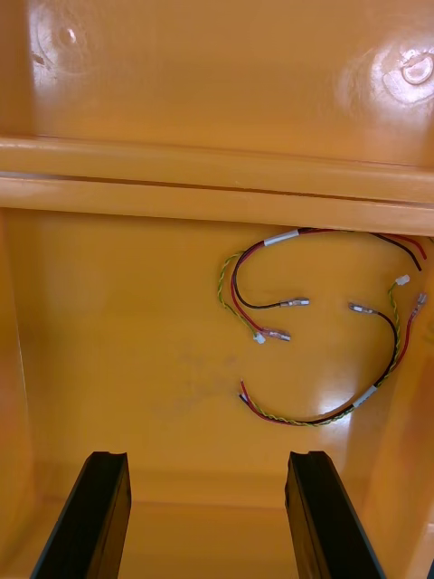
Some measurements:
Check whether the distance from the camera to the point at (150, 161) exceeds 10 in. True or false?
False.
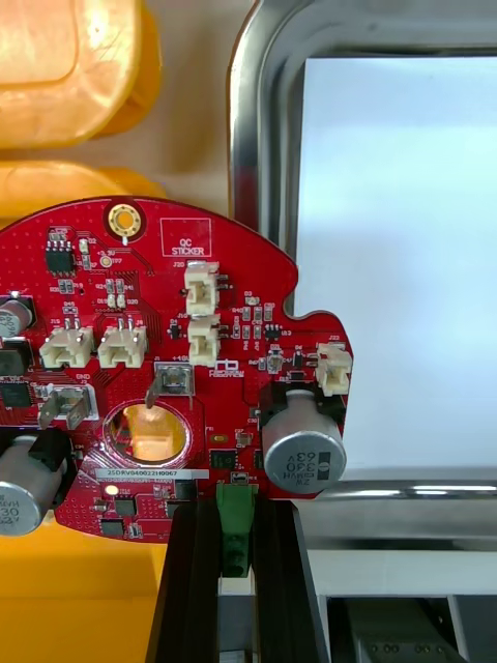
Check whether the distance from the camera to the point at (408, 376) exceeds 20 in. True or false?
False.
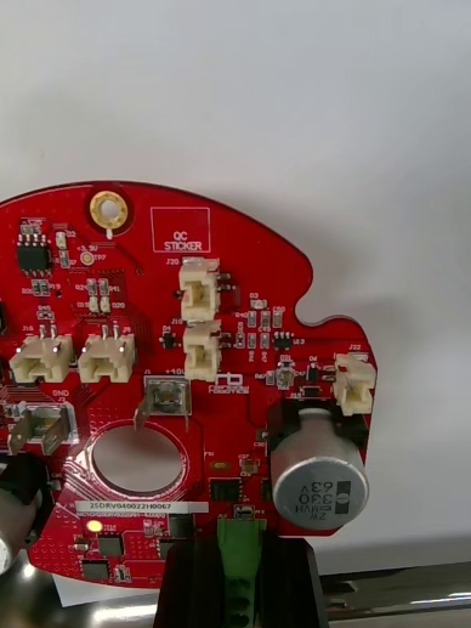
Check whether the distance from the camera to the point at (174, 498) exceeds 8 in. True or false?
False.
